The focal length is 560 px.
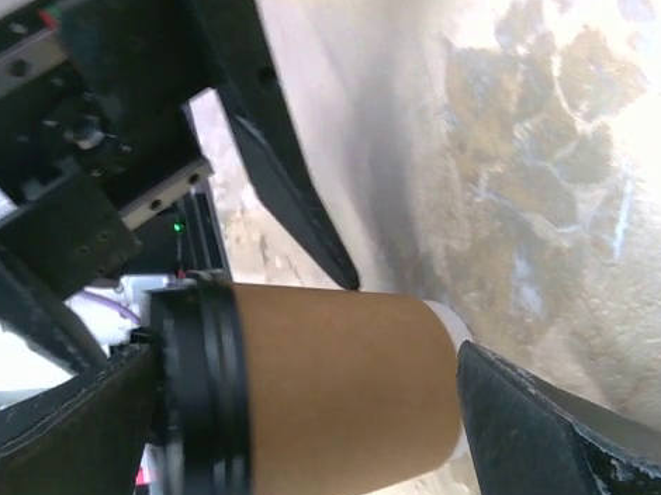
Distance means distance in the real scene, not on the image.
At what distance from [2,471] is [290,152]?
0.468ft

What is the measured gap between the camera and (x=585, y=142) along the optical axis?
0.506ft

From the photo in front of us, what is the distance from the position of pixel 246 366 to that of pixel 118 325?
0.804 meters

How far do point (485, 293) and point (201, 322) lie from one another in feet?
0.315

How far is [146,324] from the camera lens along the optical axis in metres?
0.163

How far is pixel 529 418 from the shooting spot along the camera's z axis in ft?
0.325

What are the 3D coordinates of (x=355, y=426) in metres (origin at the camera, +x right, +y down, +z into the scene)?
(0.007, 0.051, 0.155)

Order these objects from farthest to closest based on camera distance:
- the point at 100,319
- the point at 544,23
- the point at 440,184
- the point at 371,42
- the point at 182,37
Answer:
1. the point at 100,319
2. the point at 371,42
3. the point at 440,184
4. the point at 182,37
5. the point at 544,23

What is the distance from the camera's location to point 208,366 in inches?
5.56

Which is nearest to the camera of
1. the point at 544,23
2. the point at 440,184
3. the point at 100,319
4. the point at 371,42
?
the point at 544,23

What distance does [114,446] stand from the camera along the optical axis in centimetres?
11.3

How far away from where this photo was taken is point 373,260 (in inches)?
10.01

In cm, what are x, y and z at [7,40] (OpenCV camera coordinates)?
(-9.7, -6.2, 16.6)

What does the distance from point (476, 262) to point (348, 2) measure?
0.157 meters

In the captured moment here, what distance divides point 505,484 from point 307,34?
27.6 centimetres

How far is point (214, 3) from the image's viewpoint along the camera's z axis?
172 millimetres

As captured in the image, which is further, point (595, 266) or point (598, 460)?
point (595, 266)

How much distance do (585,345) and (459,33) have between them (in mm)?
117

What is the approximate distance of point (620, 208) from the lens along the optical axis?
0.144m

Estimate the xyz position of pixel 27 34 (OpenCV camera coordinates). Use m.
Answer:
(-0.092, -0.065, 0.168)

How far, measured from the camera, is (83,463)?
0.097 m

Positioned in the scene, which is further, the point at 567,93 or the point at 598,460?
the point at 567,93

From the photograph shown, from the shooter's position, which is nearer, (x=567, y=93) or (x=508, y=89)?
(x=567, y=93)
